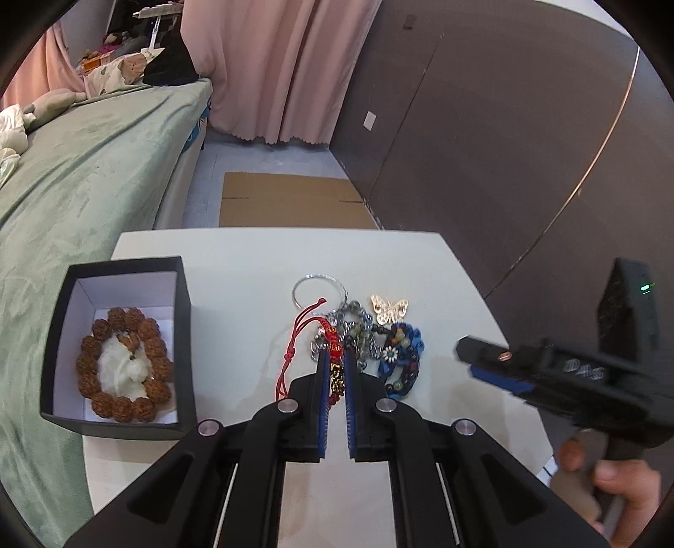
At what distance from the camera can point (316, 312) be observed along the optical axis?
0.23 metres

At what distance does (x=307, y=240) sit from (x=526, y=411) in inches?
12.92

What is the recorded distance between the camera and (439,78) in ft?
2.15

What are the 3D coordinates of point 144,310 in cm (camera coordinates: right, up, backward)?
(-16.2, -1.9, -17.3)

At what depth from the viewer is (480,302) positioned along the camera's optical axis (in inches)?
12.02

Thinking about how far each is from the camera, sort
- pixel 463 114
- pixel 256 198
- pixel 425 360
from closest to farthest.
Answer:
pixel 425 360
pixel 463 114
pixel 256 198

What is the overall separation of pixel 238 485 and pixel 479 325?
0.31m

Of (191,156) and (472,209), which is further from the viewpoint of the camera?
(191,156)

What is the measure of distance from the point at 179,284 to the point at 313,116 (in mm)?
1535

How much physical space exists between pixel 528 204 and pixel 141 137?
930 millimetres

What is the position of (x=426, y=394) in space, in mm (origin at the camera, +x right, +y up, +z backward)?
(80, -94, -208)

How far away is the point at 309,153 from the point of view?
148.2cm

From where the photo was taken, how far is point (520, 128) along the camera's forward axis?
1.493ft

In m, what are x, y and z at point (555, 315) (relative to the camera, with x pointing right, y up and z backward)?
(0.521, -0.064, -0.449)

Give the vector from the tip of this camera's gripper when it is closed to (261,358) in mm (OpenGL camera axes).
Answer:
(-58, -20, -60)

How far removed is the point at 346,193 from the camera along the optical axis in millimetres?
1260

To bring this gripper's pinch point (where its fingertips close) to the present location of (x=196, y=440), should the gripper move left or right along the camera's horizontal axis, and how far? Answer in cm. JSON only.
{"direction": "left", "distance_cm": 4.0}

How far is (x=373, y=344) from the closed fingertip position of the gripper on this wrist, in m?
0.10

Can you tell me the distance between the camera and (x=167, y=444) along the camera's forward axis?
123 millimetres

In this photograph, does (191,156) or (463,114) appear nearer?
(463,114)

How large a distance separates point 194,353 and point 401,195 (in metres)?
0.98

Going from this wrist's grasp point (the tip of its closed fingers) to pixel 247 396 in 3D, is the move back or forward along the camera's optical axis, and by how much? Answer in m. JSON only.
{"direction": "forward", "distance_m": 0.038}

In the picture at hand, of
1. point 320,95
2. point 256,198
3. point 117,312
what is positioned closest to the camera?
point 117,312

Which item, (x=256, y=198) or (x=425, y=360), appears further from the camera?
(x=256, y=198)

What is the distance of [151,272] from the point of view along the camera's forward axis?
151mm

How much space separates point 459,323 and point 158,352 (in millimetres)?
296

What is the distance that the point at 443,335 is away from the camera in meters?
0.26
